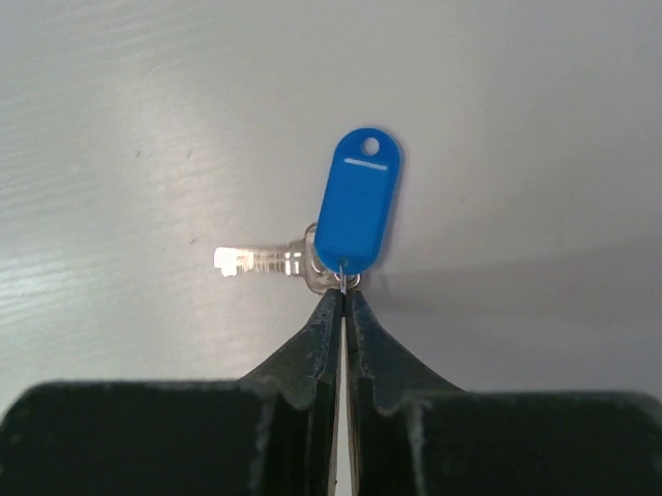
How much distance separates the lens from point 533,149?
140mm

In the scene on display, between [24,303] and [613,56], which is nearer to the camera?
[613,56]

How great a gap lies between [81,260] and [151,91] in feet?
0.229

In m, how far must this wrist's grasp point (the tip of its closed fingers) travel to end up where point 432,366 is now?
0.040

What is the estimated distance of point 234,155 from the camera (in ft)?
0.520

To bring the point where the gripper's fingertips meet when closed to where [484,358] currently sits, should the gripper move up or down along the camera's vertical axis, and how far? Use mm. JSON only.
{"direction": "down", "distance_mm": 20}

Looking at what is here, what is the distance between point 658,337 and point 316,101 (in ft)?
0.449

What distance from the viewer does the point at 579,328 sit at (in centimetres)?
14.3

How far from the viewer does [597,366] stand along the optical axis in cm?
14.3

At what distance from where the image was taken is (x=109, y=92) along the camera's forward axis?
165 millimetres

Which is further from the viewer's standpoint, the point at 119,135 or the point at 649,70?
the point at 119,135

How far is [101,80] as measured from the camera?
16.5 cm

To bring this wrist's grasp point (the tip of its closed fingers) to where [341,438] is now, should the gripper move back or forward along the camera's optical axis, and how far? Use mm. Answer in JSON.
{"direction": "back", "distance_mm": 77}

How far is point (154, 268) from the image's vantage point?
0.552 ft

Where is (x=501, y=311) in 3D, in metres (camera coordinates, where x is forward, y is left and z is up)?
(0.147, -0.057, -0.021)

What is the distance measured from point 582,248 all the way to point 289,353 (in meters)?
0.105

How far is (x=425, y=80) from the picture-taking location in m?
0.144

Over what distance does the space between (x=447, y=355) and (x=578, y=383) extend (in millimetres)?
44

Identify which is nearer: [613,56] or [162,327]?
[613,56]

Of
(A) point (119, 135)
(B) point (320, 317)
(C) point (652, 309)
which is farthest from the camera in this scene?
(A) point (119, 135)

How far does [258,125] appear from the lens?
0.156 metres

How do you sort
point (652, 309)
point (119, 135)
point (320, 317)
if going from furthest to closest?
1. point (119, 135)
2. point (652, 309)
3. point (320, 317)

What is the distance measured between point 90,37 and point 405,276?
0.469 ft

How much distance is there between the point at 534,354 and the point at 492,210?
51 mm

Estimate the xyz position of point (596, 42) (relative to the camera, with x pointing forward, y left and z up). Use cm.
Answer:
(13.4, -8.2, 6.4)

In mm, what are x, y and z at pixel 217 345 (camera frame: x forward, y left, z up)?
(167, 42, -36)

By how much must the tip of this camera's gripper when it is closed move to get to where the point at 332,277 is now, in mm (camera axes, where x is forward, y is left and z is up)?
(6, 3, 7)
